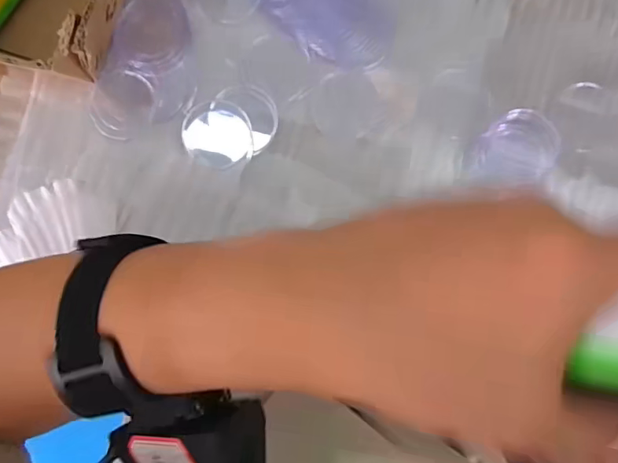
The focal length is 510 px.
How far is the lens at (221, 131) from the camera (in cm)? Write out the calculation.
Edge pixels: (181, 135), (253, 135)
Physical size: about 4.6 cm
Apparent size = 253 - 181 = 72 px
Distance from the camera = focal length * physical size / apparent size = 510 * 4.6 / 72 = 32.6 cm
